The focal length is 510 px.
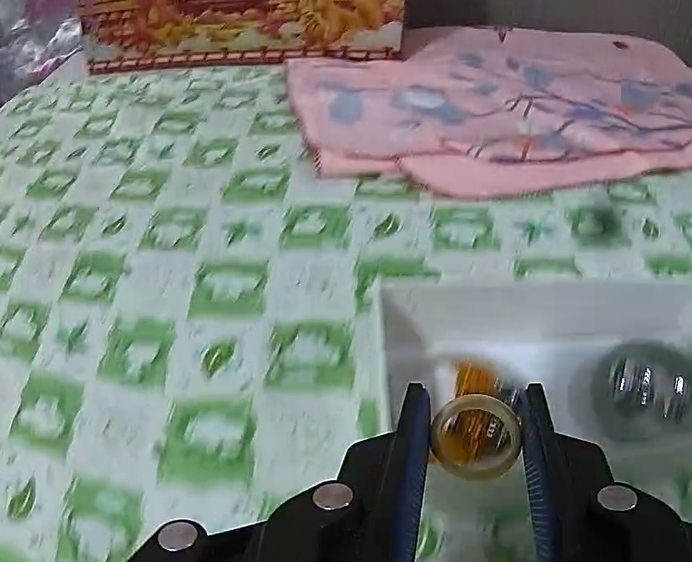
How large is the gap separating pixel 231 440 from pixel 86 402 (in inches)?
3.29

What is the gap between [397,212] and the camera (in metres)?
0.33

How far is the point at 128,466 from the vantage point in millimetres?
212

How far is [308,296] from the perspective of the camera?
0.28 meters

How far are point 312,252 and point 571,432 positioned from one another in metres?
0.18

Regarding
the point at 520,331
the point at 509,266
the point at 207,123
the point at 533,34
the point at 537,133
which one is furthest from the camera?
the point at 533,34

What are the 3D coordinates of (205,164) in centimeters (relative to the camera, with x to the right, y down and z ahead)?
(-11.1, -8.7, 38.0)

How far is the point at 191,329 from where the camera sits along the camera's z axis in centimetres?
26.7

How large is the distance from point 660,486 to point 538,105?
35.2 centimetres

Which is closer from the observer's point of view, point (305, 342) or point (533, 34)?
point (305, 342)

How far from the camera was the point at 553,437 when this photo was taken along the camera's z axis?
0.299 ft

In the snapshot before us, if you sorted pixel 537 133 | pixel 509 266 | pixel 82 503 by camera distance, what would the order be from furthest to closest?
pixel 537 133 → pixel 509 266 → pixel 82 503

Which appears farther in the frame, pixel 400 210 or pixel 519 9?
pixel 519 9

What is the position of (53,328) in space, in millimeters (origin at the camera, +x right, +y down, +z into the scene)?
(-176, 27, 268)

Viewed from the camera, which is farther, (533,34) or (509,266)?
(533,34)

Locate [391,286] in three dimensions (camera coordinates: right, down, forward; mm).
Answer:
(20, 2, 230)

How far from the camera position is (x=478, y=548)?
0.18 m

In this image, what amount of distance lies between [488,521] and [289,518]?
0.478 feet

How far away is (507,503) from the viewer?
0.642 ft

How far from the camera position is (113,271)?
0.979 ft

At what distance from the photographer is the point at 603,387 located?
0.732 feet

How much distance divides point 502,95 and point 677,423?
344mm

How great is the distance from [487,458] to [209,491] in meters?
0.14
